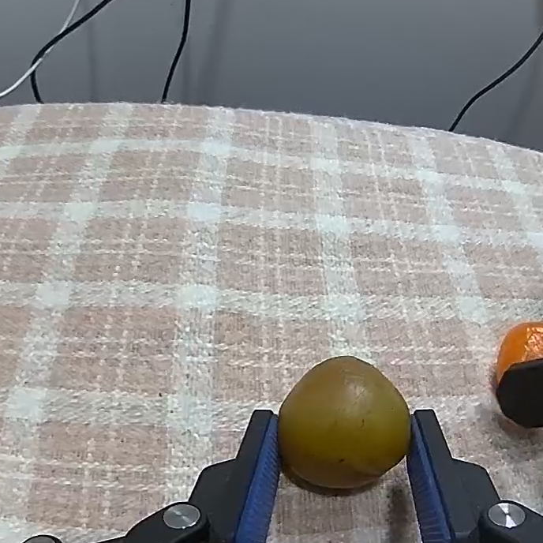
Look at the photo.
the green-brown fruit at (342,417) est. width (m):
0.033
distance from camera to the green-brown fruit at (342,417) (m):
0.106
